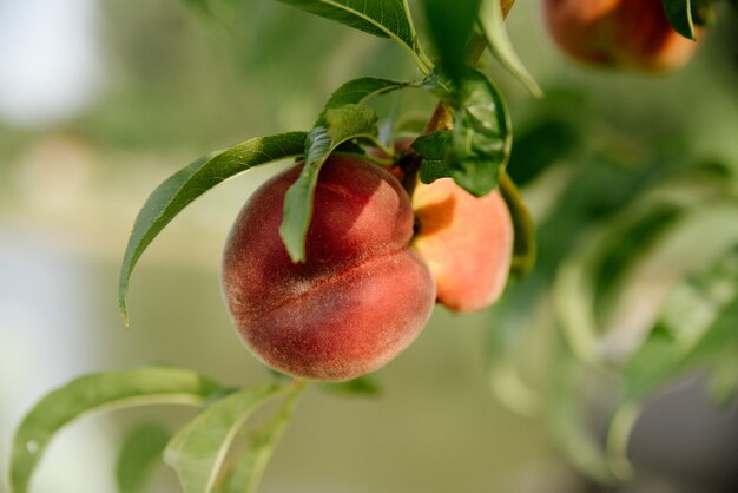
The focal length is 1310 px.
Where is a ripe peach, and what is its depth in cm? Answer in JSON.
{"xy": [333, 280], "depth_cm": 39.3}
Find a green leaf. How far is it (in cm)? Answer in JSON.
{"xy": [193, 189], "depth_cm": 37.7}
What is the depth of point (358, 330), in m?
0.391
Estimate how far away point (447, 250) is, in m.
0.447
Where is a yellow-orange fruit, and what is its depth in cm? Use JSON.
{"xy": [463, 243], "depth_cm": 44.7}
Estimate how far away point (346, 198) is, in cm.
38.8
